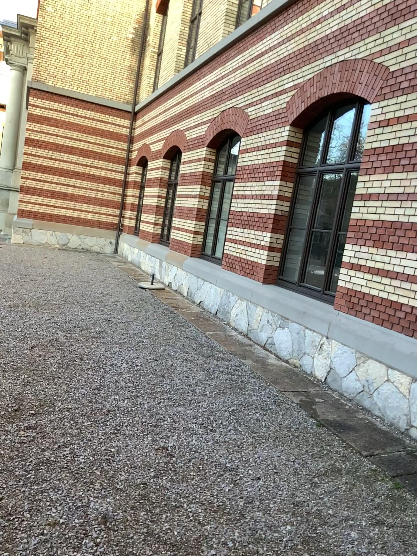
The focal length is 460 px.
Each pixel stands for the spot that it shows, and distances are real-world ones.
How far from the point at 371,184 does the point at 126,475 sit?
3.77 meters

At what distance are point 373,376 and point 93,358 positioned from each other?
2.90m

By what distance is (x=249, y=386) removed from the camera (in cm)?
477

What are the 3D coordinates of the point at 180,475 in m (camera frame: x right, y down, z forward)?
(-0.18, 1.31, 2.95)

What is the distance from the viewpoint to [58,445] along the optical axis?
3109mm

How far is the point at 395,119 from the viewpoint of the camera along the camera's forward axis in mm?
4699

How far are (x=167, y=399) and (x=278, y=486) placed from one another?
145 cm

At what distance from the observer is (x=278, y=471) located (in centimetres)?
316

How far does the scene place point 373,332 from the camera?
466cm

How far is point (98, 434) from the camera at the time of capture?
3328mm

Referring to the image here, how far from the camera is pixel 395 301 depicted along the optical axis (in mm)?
4445

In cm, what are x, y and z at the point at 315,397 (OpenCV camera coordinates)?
(109, 127, 466)

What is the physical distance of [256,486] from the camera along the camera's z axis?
9.66 ft

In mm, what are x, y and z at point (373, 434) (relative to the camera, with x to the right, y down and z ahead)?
(1429, 1400, 3957)

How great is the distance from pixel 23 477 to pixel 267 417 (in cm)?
210

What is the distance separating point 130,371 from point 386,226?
300cm

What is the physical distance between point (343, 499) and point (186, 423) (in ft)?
4.31

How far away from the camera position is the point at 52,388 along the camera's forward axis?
402 centimetres
